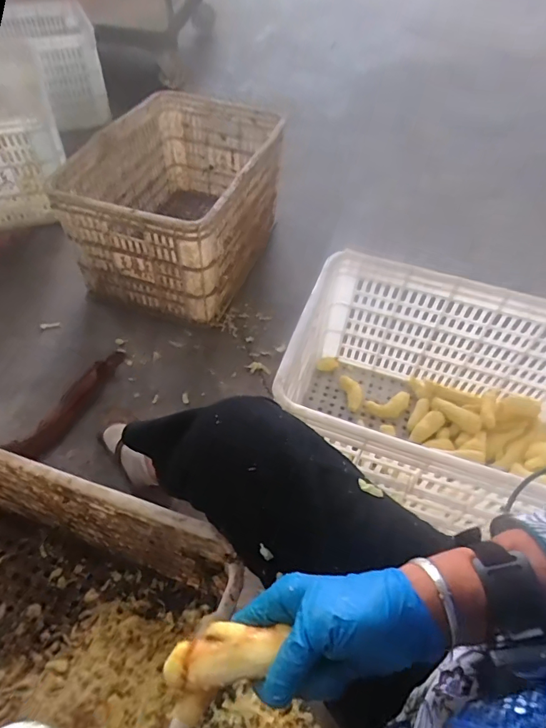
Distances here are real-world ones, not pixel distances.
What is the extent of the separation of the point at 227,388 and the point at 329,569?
574 mm

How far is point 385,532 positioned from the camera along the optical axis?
0.386 metres

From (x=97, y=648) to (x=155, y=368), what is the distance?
0.511 meters

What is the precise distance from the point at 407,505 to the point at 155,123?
1.101m

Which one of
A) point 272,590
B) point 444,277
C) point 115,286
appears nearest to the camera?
point 272,590

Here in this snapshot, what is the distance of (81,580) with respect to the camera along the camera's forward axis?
679 millimetres

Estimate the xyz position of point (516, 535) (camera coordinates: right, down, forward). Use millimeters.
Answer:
(174, 122, 315)

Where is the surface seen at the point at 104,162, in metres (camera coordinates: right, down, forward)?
(-0.389, -0.465, 1.017)

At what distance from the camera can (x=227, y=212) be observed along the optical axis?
0.903 meters

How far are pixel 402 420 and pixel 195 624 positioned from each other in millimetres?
522

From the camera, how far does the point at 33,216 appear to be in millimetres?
1209

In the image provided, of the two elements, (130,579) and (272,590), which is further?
(130,579)

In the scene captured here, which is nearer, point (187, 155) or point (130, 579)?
point (130, 579)

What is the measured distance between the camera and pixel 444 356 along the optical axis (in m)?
0.880

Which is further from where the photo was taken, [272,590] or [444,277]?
[444,277]

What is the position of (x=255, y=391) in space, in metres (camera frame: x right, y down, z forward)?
(-0.038, 0.057, 0.933)

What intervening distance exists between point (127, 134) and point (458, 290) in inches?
33.36

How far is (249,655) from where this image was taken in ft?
0.946

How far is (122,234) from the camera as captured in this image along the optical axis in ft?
2.884

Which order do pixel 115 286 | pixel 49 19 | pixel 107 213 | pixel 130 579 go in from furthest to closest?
1. pixel 49 19
2. pixel 115 286
3. pixel 107 213
4. pixel 130 579

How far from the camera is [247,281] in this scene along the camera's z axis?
108.3 centimetres

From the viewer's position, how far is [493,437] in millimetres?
842
